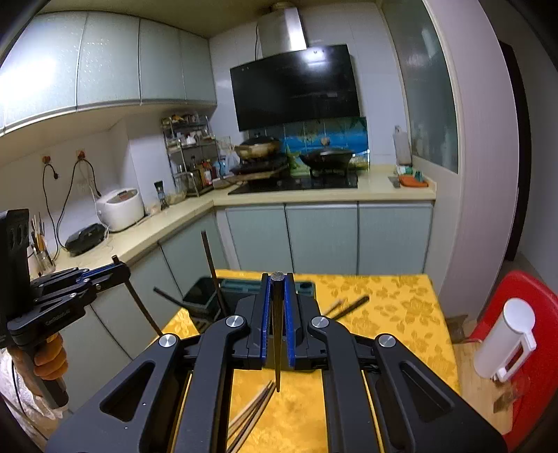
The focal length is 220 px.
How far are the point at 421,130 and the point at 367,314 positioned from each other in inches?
42.43

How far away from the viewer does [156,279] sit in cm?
84.1

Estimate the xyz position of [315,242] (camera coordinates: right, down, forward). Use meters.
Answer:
(0.198, 0.070, 1.115)

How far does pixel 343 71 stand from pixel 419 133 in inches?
23.44

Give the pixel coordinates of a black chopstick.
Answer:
(278, 335)

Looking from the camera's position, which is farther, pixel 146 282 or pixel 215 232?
pixel 215 232

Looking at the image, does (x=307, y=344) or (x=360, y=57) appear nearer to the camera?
(x=307, y=344)

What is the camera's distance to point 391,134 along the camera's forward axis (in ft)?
3.964

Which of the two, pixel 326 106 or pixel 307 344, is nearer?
pixel 307 344

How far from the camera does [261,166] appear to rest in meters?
1.190

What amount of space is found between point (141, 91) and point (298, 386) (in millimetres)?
1427

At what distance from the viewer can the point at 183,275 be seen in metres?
1.008

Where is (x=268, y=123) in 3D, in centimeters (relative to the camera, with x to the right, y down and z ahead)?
(-6.3, -72.4, 134.6)

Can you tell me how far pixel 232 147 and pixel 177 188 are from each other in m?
0.560

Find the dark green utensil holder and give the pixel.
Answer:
(206, 296)

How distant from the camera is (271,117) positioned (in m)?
1.319

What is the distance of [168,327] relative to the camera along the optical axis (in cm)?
46.6

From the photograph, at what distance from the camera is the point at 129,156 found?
1.046m

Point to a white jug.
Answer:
[509, 342]

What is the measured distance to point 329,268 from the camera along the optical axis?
115.5cm
